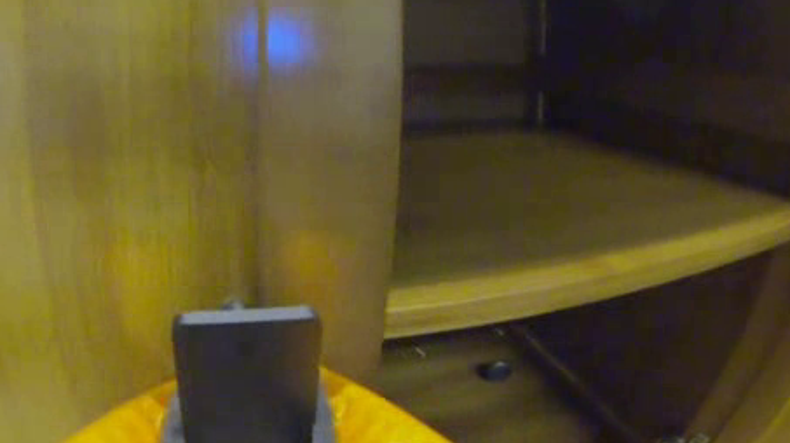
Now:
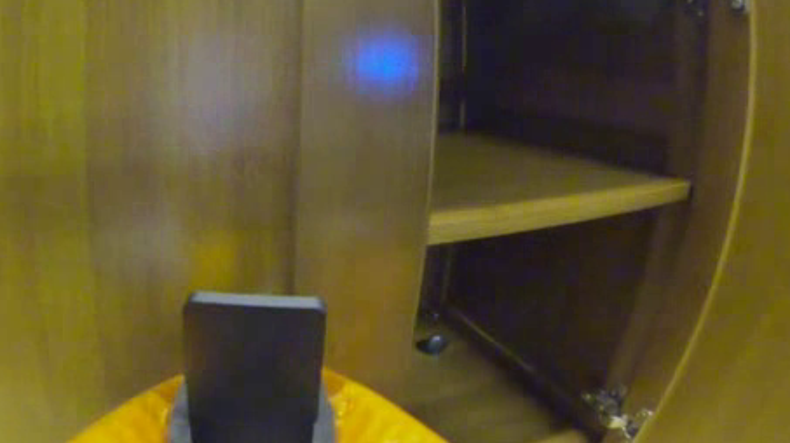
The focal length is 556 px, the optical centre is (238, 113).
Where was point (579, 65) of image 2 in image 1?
[689, 55]
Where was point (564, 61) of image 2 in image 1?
[670, 50]
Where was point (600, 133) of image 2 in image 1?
[714, 141]
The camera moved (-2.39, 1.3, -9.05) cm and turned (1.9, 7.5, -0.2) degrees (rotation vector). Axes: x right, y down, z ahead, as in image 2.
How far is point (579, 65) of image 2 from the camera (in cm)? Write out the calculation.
In image 1: (689, 55)
Lens distortion: too large to triangulate
Estimated depth ≈ 44.4 cm
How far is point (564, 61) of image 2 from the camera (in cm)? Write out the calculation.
In image 1: (670, 50)
Lens distortion: too large to triangulate
Estimated depth ≈ 46.7 cm
